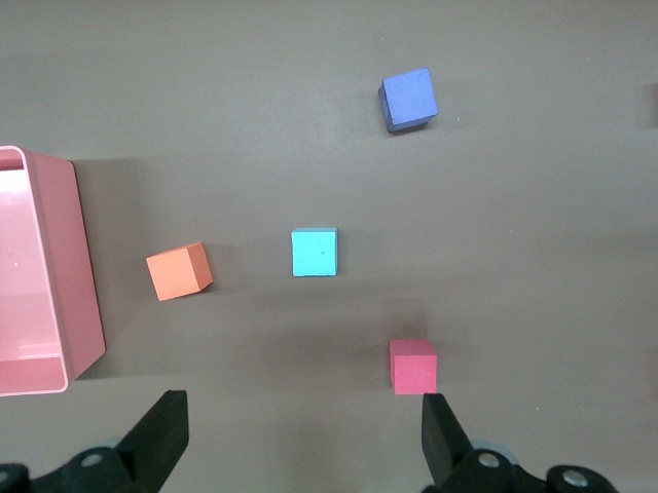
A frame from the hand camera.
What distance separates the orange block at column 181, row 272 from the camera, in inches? Roughly 21.2 in
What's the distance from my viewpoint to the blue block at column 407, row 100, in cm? Roughly 50.3 cm
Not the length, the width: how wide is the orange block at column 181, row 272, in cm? Roughly 8.0 cm
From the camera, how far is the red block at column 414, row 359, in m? Roughly 0.552 m
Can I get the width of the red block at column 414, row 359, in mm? Roughly 63 mm
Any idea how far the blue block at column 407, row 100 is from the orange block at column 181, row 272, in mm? Roughly 373 mm
